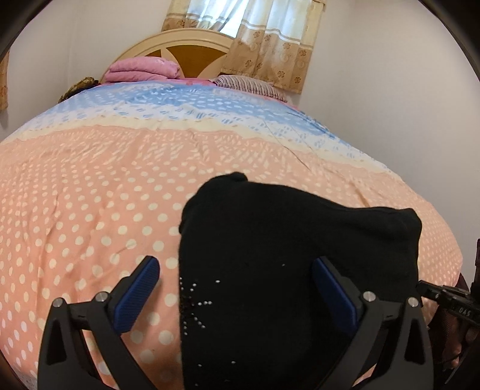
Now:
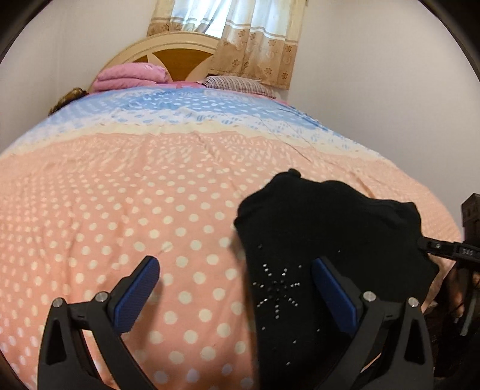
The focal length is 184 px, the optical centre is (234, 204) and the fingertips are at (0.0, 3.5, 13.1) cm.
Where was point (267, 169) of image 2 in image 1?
[255, 172]
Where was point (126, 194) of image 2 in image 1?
[108, 187]
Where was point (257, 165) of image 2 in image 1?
[245, 168]
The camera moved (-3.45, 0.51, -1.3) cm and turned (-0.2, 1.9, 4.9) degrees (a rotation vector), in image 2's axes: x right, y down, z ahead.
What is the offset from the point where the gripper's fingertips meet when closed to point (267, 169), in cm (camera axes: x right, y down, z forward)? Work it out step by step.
Same point in image 1: (255, 172)
Lens distortion: small
Without the rotation = (255, 172) rotated by (0.2, -1.9, -4.9) degrees = (246, 170)
Shift in x = 246 - 267 = -21 px
Pixels from centre = 246 - 234 = 12 px
Depth = (focal length × move right - pixels from centre × move ahead) / shift = (184 × (-3.45) - 12 × (-1.3)) / (-21) = (-634.8 - (-15.6)) / (-21) = -619.2 / (-21) = 29.5 cm
Right of the camera ≈ 5.4 cm
Down from the camera ≈ -5.9 cm
From the fingertips = (right, down, depth) - fingertips = (5.4, -5.9, 29.5) - (0.0, 3.5, 13.1) = (5.4, -9.4, 16.4) cm
Is that point where the fingertips would close? no
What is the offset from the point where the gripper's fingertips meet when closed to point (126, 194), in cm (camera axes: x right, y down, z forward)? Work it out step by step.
Same point in image 1: (108, 187)
Lens distortion: too large to triangulate
Depth by eye ≈ 20.5 cm
Right of the camera ≈ -13.8 cm
Down from the camera ≈ -1.4 cm
From the fingertips = (right, down, depth) - fingertips = (-13.8, -1.4, 20.5) - (0.0, 3.5, 13.1) = (-13.8, -4.9, 7.4) cm
Is that point where the fingertips would close? no
